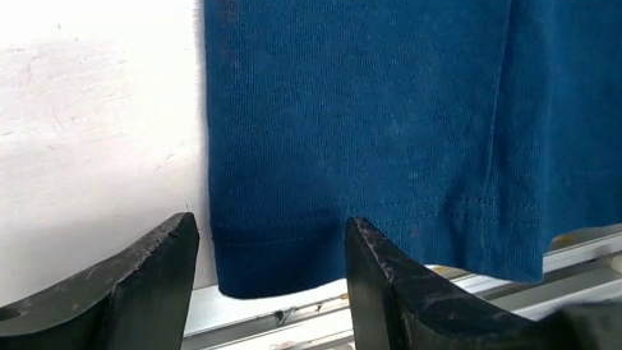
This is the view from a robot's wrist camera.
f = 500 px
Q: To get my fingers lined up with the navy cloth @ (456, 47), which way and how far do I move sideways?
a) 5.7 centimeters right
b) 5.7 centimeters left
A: a)
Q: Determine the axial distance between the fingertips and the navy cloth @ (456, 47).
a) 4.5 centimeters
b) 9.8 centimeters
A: a)
